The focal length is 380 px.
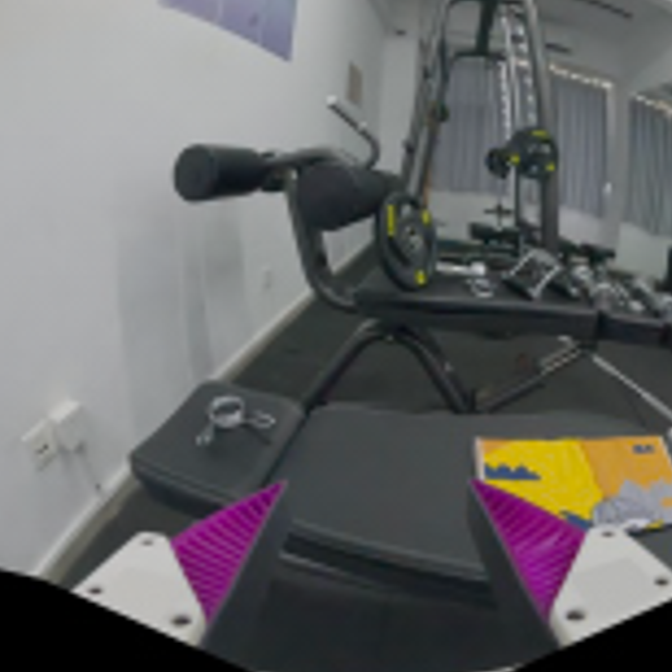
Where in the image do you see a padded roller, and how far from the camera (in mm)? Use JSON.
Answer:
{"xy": [242, 172], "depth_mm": 881}

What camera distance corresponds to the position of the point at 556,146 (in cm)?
173.9

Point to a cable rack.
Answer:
(504, 76)

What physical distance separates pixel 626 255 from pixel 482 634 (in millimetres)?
5038

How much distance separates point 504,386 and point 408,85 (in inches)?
144.73

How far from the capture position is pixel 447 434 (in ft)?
1.801

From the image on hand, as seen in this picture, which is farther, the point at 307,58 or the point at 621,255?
the point at 621,255

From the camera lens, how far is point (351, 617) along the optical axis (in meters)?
0.724

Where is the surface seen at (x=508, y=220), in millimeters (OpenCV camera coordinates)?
(1684, -1168, 3404)

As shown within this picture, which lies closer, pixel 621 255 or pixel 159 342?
pixel 159 342

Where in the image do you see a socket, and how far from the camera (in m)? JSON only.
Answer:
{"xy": [67, 434], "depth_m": 0.726}

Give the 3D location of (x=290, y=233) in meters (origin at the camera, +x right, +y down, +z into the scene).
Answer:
(-0.265, -0.574, 2.089)

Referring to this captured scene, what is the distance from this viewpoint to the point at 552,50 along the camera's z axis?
113.58 inches

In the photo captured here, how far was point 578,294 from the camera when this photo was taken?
918 mm

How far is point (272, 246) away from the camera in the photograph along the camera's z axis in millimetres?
1897

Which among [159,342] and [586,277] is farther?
[159,342]

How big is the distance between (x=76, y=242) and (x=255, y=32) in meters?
1.174

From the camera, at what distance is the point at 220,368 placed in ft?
5.174

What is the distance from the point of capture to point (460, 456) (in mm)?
503

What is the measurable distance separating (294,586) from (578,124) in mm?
5201
